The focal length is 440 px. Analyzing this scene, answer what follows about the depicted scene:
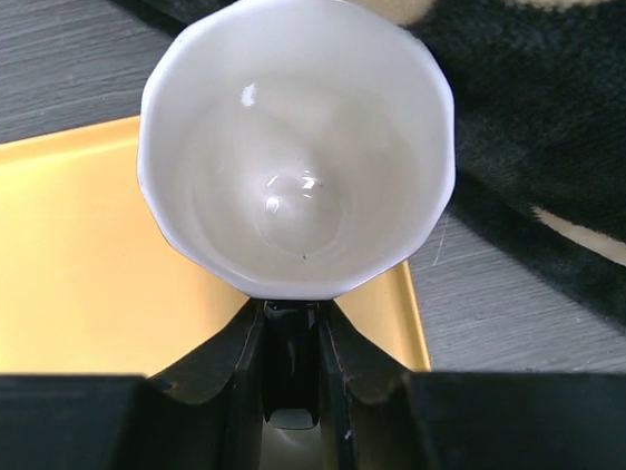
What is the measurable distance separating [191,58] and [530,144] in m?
0.097

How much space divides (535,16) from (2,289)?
0.818 feet

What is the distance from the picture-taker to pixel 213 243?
0.125 m

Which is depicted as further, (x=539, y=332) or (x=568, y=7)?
(x=539, y=332)

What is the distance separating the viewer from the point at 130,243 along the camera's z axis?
8.70 inches

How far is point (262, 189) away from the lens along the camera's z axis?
148 millimetres

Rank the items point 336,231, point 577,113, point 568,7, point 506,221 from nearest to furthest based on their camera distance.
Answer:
1. point 568,7
2. point 577,113
3. point 336,231
4. point 506,221

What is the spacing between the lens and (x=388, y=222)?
126 mm

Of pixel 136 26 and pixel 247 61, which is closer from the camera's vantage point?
pixel 247 61

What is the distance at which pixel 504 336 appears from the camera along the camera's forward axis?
22.8 cm

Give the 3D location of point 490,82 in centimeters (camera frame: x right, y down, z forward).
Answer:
(4.4, -3.8, 11.1)

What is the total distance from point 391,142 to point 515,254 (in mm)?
131

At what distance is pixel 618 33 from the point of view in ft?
0.276

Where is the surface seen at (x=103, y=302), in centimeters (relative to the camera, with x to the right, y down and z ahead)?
(-10.7, 3.4, 21.8)

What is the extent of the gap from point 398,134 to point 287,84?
0.035 meters

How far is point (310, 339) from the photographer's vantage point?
4.68 inches

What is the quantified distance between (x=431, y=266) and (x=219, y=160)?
0.137 metres

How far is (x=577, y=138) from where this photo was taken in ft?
0.376

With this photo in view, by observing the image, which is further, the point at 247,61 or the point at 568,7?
the point at 247,61

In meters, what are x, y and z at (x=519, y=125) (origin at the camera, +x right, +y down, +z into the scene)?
(0.056, -0.030, 0.121)

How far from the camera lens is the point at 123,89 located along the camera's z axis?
231 millimetres

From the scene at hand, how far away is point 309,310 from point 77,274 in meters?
0.155

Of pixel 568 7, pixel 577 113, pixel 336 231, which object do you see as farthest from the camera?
pixel 336 231
